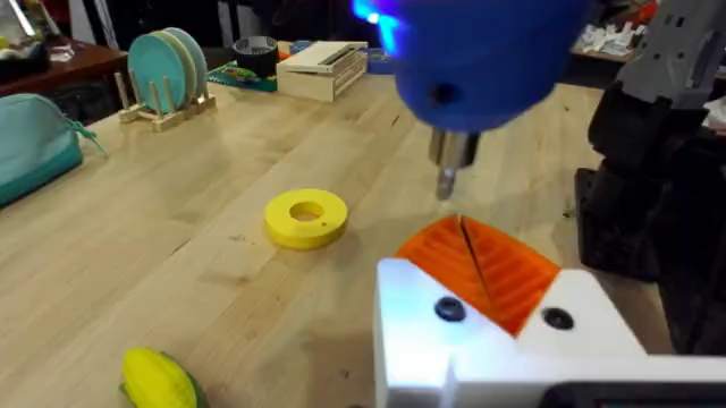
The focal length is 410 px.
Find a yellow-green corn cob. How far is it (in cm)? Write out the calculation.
Pixel: (159, 380)
Edges: (123, 377), (193, 377)
Apparent size = 193 − 123 = 70 px
Physical size ≈ 4.9 cm
Distance = focal length × physical size ÷ apparent size = 410 × 4.9 ÷ 70 = 28.7 cm
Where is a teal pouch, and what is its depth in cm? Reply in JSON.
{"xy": [33, 147], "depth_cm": 48.9}
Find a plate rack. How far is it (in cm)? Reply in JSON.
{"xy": [168, 118], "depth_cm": 63.7}
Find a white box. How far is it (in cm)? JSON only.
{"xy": [323, 68], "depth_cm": 72.0}
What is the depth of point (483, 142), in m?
0.636
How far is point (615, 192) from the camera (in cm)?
42.8
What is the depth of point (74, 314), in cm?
35.0
